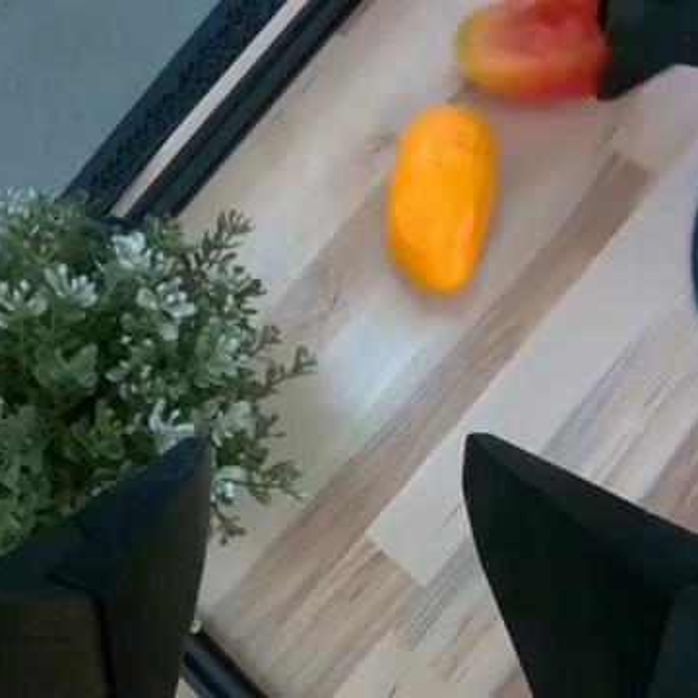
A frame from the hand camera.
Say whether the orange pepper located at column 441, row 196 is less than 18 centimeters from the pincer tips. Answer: Nope
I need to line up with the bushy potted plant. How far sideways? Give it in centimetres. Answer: left: 7.9
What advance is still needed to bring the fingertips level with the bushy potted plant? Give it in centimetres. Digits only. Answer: 10.0
